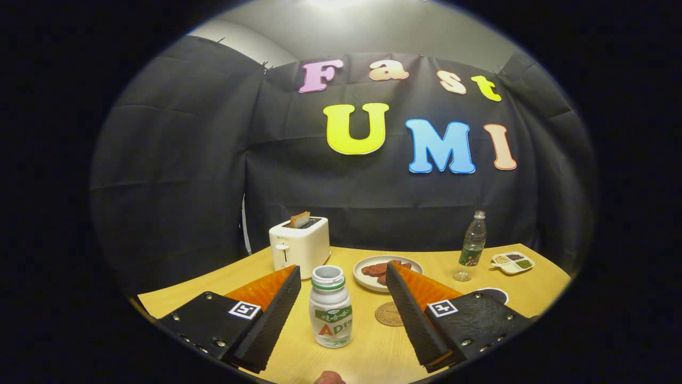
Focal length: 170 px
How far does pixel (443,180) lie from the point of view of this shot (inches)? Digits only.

27.7

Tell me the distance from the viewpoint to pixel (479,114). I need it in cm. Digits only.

64.4

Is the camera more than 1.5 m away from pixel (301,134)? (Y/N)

N

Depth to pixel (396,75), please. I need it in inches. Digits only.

29.1

